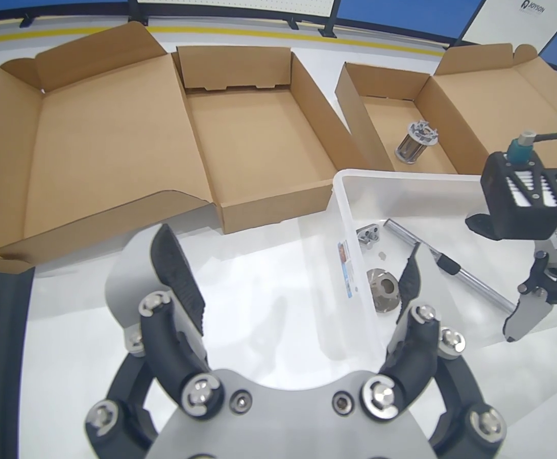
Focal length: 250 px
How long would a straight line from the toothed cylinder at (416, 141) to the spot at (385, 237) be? Straight line: 18 cm.
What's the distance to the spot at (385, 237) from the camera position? Roughly 36 cm from the viewpoint.
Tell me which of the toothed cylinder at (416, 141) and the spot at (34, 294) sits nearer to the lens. The spot at (34, 294), it seems.
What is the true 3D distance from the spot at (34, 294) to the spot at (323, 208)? The distance is about 37 cm.
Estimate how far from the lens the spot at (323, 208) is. About 35 cm from the camera.
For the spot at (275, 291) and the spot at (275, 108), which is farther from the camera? Farther: the spot at (275, 108)
